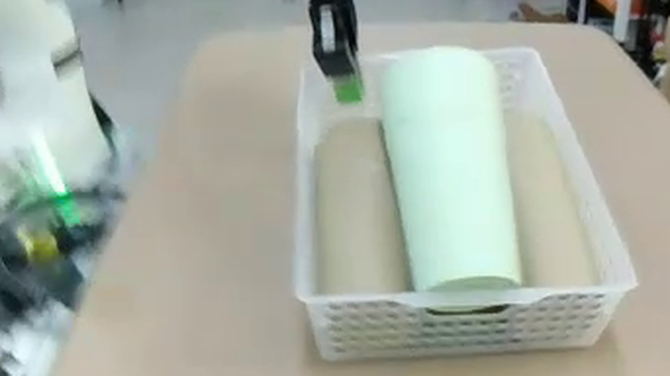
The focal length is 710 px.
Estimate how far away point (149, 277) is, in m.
0.56
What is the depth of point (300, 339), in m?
0.49
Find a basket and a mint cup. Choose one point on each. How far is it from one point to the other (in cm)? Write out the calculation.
Basket: pixel (453, 322), depth ~ 43.9 cm
Mint cup: pixel (445, 165), depth ~ 42.4 cm
Gap across the image ~ 9.6 cm
Depth gap = 43.9 - 42.4 = 1.5 cm
Distance = sqrt(gap across the image**2 + depth gap**2) = sqrt(9.6**2 + 1.5**2) = 9.7 cm
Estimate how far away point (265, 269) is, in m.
0.56
